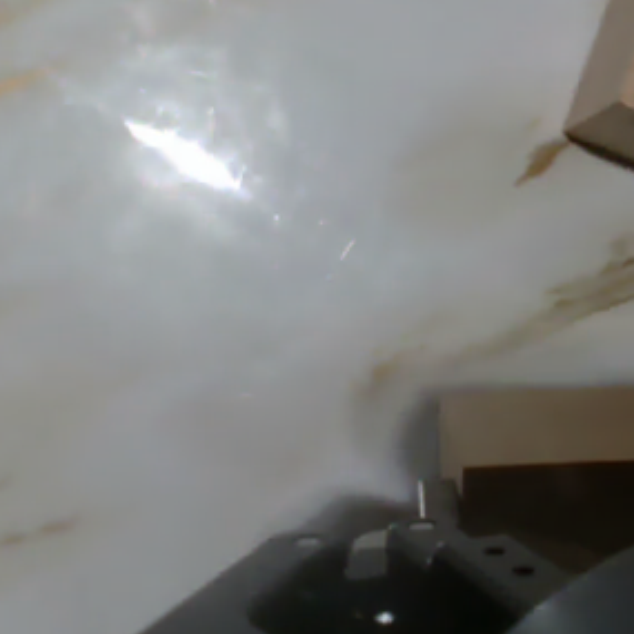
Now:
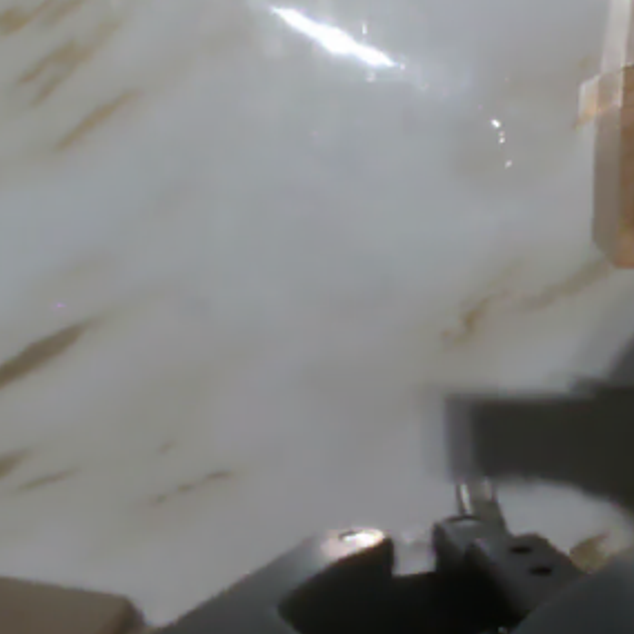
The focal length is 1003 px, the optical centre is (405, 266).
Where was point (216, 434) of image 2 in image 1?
[71, 473]
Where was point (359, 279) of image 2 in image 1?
[272, 311]
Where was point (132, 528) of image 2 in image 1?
out of view
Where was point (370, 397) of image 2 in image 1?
[262, 446]
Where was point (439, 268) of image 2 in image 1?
[361, 310]
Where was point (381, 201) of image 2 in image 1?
[310, 229]
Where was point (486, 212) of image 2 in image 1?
[419, 258]
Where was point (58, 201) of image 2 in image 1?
out of view
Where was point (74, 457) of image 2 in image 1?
out of view
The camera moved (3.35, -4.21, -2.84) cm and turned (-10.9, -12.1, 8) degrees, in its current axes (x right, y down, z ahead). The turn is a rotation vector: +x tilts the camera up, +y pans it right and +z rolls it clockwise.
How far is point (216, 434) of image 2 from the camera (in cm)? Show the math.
Match in image 1: (71, 473)
Lens distortion: small
Without the rotation = (71, 473) rotated by (10.9, 12.1, -8) degrees = (315, 302)
Parallax in y = 302 - 434 = -132 px
Pixels from centre = 302 - 266 = 36 px
Depth = (focal length · move down - pixels from centre · move ahead) / parallax = (1003 · (-4.21) - 36 · (-2.84)) / (-132) = (-4222.63 - (-102.24)) / (-132) = -4120.39 / (-132) = 31.2 cm
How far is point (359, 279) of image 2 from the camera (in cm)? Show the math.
Match in image 1: (272, 311)
Lens distortion: small
Without the rotation = (272, 311) rotated by (10.9, 12.1, -8) degrees = (479, 123)
Parallax in y = 123 - 279 = -156 px
Pixels from centre = 123 - 266 = -143 px
Depth = (focal length · move down - pixels from centre · move ahead) / parallax = (1003 · (-4.21) - (-143) · (-2.84)) / (-156) = (-4222.63 - 406.12) / (-156) = -4628.75 / (-156) = 29.7 cm
